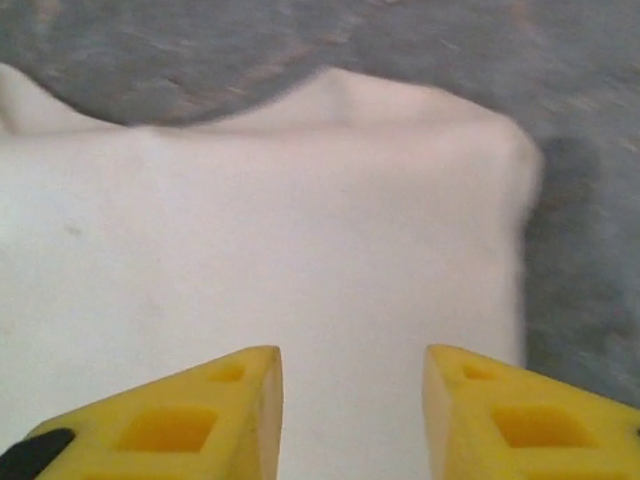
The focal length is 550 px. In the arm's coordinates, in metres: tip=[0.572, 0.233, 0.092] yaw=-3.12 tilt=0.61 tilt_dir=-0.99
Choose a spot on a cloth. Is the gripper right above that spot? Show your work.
Cloth: pixel (88, 259)
Where the gripper would land: (427, 306)
Gap right in the picture ≈ -0.112 m
Gap up in the picture ≈ 0.008 m
Picture right, in the arm's axes = (cos(yaw), sin(yaw)) = (cos(-3.12), sin(-3.12)) = (-1.000, -0.022)
Picture up, in the arm's axes = (-sin(yaw), cos(yaw)) = (0.022, -1.000)
Move = gap right · picture right + gap up · picture up = -0.112 · (-1.000, -0.022) + 0.008 · (0.022, -1.000) = (0.112, -0.006) m
New position = tip + move = (0.572, 0.233) + (0.112, -0.006) = (0.684, 0.227) m
Length of the move = √(0.112² + (-0.006)²) = 0.112 m
Lined up (within 0.02 m)? 0.112 ≥ 0.02, so no
